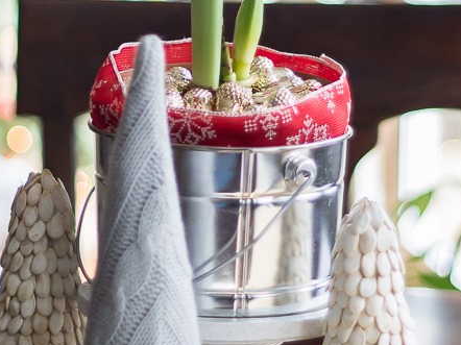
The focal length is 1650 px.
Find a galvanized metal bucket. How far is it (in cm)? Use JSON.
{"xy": [255, 223], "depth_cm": 122.8}
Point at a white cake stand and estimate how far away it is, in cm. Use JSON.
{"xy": [243, 343], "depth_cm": 123.3}
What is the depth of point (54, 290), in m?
1.313
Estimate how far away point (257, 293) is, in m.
1.245
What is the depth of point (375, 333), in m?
1.225
